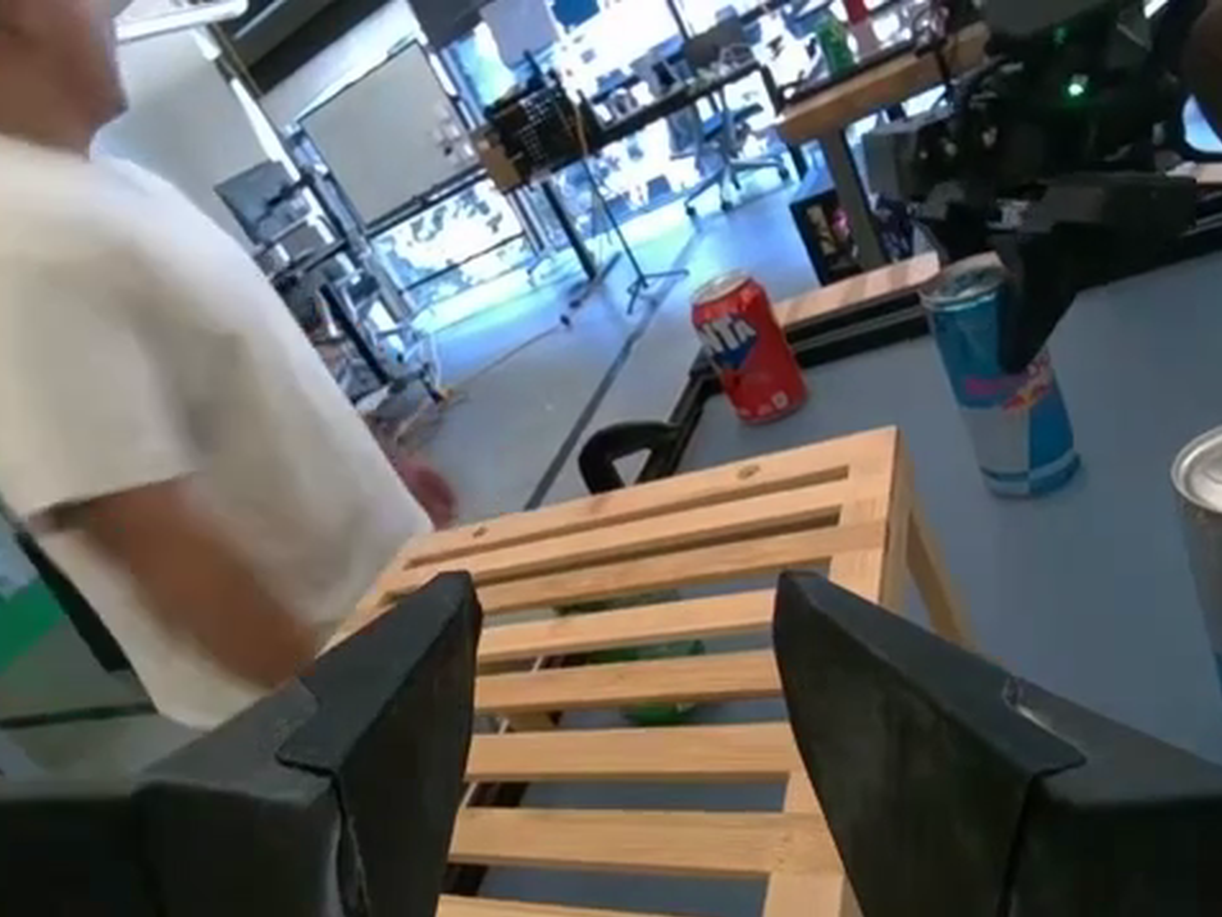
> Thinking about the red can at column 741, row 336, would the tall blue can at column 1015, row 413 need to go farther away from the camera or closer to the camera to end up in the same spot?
farther
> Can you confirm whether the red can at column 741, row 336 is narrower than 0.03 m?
nope
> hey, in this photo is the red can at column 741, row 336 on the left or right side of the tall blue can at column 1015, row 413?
left
